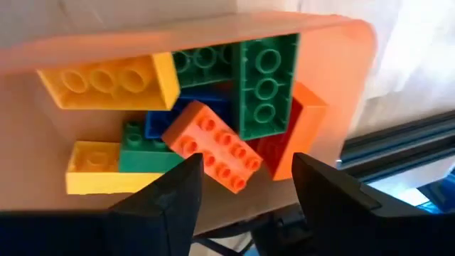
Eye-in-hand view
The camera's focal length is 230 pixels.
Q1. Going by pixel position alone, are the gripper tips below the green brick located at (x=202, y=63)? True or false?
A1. True

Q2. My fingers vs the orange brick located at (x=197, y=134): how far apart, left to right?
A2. Left 2.8 cm

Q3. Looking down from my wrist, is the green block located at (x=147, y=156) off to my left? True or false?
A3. True

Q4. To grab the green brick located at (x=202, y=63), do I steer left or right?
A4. Left

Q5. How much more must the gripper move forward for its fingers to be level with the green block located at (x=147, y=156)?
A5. 3.2 cm

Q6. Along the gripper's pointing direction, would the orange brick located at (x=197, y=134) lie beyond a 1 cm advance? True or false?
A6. True

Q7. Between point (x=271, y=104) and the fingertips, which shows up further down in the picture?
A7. The fingertips

